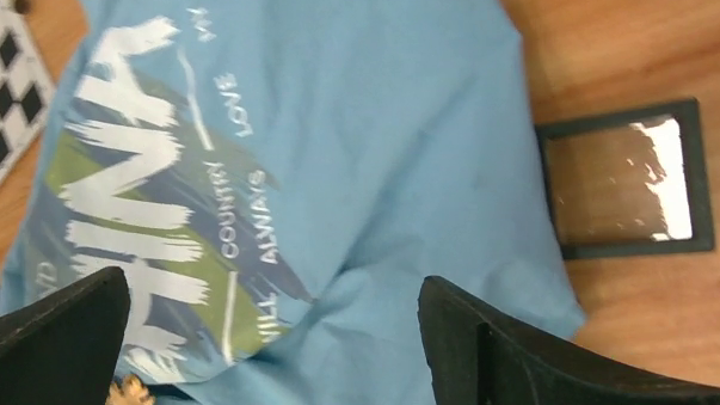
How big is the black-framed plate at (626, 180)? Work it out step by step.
Real span ≈ 6.9 cm
Edges: (616, 111), (634, 254)
Span in the image = √((634 − 616)² + (254 − 111)²) = 144 px
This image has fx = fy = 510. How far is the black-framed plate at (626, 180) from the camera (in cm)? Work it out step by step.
Distance from the camera = focal length × real span / span in the image = 510 × 6.9 / 144 = 24.4 cm
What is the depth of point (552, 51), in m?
0.27
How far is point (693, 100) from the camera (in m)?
0.22
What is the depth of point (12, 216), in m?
0.54
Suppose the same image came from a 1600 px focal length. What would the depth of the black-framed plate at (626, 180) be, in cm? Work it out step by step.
Distance from the camera = focal length × real span / span in the image = 1600 × 6.9 / 144 = 76.7 cm
